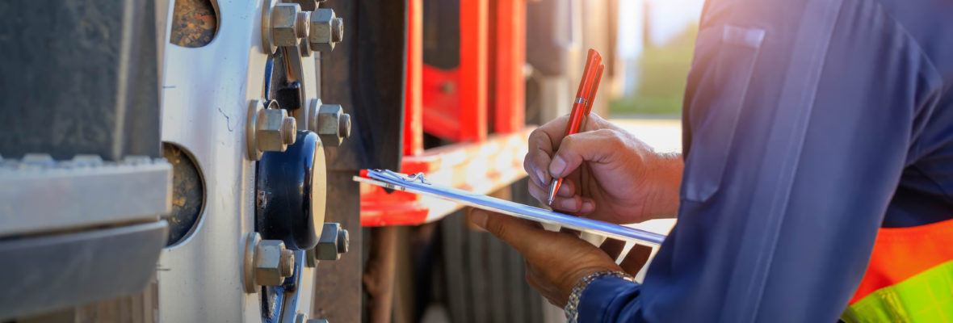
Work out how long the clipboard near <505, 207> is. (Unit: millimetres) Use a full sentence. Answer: At its longest, the clipboard near <505, 207> measures roughly 264 mm.
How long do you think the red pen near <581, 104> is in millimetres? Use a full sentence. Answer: Lengthwise, the red pen near <581, 104> comes in at around 154 mm.
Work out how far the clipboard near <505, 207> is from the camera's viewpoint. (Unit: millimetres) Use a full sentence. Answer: The distance between the lens and the clipboard near <505, 207> is 1092 mm.
